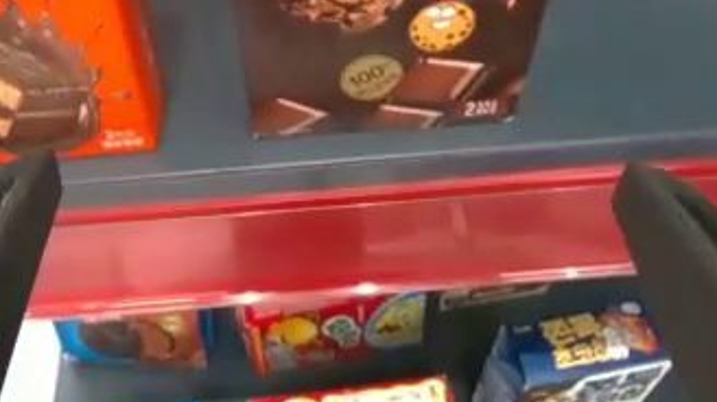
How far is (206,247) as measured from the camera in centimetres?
22.0

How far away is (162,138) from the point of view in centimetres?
22.5

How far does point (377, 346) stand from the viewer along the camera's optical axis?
58.7 cm

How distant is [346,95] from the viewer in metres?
0.215

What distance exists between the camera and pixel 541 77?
25.0 cm

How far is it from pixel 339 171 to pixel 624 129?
0.298 ft

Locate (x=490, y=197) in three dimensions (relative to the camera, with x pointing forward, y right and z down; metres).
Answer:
(0.226, 0.039, -0.001)

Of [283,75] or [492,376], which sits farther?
[492,376]

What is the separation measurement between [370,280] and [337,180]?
0.116ft

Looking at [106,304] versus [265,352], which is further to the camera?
[265,352]

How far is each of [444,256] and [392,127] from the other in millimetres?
44

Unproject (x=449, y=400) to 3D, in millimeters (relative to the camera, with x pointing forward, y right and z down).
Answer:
(504, 61, 138)

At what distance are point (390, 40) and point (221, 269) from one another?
0.087 m

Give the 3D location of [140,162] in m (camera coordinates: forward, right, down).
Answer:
(0.218, -0.068, -0.012)

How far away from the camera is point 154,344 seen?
56.1cm

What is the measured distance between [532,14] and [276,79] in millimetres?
71

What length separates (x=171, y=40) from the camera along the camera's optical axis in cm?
25.6

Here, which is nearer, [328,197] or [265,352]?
[328,197]

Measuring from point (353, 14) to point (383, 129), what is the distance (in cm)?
4.9

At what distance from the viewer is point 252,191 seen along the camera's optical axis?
22.1 centimetres

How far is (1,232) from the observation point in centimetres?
9.5
